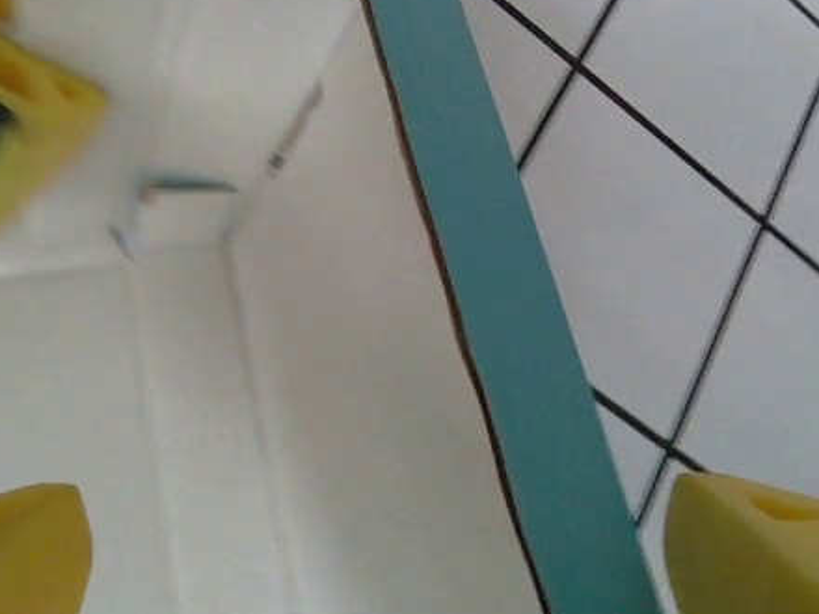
to reach the box at (276,328) do the jaws go right? Yes or no? Answer: No.
Measured only along the gripper's pointing direction, how far away from the fingertips is the box at (276,328)? Roughly is fine. Tell me briefly. Answer: Approximately 11 centimeters.
